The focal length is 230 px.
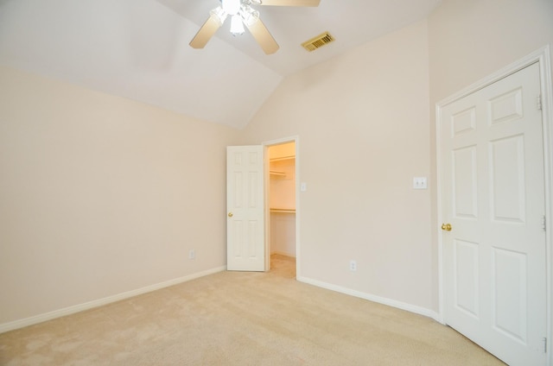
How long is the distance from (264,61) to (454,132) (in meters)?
2.56

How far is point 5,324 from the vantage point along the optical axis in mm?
2105

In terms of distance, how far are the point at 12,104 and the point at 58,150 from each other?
1.71 ft

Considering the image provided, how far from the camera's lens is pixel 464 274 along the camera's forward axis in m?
2.02

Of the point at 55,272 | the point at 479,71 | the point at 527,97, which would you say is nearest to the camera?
the point at 527,97

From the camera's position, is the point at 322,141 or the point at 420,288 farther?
the point at 322,141

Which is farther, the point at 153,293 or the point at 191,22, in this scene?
the point at 153,293

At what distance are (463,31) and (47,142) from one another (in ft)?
13.7

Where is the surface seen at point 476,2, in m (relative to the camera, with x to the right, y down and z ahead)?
(1.69, -1.53, 1.91)

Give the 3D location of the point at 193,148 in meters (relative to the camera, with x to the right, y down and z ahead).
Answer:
(-1.34, -0.55, 3.64)

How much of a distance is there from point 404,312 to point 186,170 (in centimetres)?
339

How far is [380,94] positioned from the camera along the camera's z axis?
2.75 metres

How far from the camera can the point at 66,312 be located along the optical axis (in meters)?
2.43

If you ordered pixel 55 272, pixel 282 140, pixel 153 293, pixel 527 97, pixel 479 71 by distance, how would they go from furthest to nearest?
pixel 282 140, pixel 153 293, pixel 55 272, pixel 479 71, pixel 527 97

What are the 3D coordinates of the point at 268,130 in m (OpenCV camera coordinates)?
(-0.14, -0.91, 3.96)

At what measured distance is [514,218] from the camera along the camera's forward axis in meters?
1.63

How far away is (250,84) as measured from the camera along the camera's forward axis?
364 cm

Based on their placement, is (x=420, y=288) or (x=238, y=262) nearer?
(x=420, y=288)

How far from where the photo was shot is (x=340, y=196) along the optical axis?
9.99 ft

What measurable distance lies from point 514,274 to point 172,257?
3683 mm

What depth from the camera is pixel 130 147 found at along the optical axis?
296cm

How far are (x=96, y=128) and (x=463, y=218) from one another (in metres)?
3.99

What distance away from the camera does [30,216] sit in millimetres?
2266
